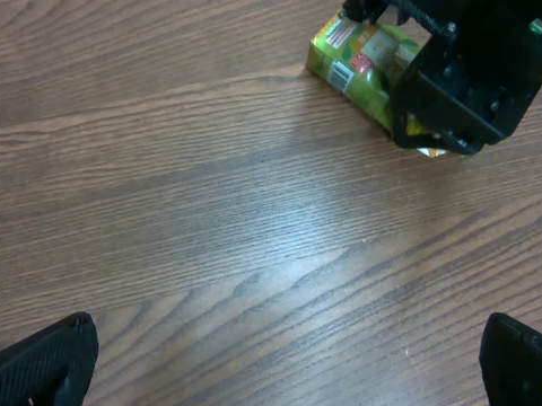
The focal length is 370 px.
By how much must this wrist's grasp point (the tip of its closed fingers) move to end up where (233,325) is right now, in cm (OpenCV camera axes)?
(-2.8, 5.1, 16.0)

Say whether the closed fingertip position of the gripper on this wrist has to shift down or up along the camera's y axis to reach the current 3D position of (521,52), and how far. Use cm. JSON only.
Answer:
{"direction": "up", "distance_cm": 10.9}

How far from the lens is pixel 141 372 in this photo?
0.246 metres

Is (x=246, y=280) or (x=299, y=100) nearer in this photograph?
(x=246, y=280)

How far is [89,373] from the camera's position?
88 mm

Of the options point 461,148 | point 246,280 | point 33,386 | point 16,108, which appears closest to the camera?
point 33,386

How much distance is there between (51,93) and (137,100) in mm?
70

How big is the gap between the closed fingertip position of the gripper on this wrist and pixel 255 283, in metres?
0.170

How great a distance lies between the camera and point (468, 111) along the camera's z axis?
0.198 meters

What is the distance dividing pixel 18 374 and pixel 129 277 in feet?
0.676

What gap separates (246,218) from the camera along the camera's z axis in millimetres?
277

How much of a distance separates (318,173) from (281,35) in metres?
0.133

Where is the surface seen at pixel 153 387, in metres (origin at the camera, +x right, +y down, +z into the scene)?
(-0.078, 0.122, 0.244)

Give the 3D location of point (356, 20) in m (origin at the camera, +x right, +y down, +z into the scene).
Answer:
(0.066, -0.140, 0.279)

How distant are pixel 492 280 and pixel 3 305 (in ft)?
1.151

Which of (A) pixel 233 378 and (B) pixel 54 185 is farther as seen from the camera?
(B) pixel 54 185

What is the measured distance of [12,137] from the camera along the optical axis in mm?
292

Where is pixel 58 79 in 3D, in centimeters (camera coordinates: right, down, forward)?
(-17.6, -10.3, 30.8)

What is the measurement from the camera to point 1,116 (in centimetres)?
29.7

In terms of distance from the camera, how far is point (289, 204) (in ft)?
0.920

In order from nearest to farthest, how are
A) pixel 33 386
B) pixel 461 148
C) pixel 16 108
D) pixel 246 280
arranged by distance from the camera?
pixel 33 386 → pixel 461 148 → pixel 246 280 → pixel 16 108

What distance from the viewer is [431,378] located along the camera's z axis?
24.7 centimetres

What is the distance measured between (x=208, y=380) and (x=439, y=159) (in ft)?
0.792

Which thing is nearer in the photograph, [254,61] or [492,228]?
[492,228]

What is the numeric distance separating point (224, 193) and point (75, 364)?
206 millimetres

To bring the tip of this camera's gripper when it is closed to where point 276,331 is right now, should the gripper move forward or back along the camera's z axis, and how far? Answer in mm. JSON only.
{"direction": "forward", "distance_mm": 159}

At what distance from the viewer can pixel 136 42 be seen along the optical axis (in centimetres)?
31.9
